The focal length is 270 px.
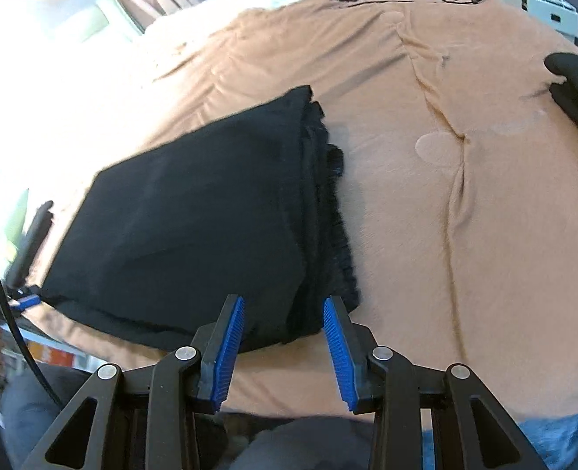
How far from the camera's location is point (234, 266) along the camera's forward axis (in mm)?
221

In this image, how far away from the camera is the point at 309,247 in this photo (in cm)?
21.1

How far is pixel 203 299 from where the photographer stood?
0.216 m

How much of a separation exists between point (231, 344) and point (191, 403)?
0.087ft

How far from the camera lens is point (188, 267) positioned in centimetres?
23.9

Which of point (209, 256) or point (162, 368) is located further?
point (209, 256)

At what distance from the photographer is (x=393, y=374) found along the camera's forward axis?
6.5 centimetres

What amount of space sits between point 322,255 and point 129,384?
169 mm

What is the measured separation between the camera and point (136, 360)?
0.841ft

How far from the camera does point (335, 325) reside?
9.3cm

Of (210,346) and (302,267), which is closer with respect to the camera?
(210,346)

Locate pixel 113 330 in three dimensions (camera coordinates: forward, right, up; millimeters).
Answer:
(259, -200, -110)

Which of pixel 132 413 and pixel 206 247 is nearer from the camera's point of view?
pixel 132 413

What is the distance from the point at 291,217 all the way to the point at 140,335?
190 millimetres

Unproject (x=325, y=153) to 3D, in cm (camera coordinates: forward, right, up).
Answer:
(27.2, 3.7, 8.3)

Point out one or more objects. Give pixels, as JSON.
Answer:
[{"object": "pants", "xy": [198, 218]}, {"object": "bedspread", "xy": [462, 200]}]

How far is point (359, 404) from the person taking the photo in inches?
2.49

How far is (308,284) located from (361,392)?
132 millimetres
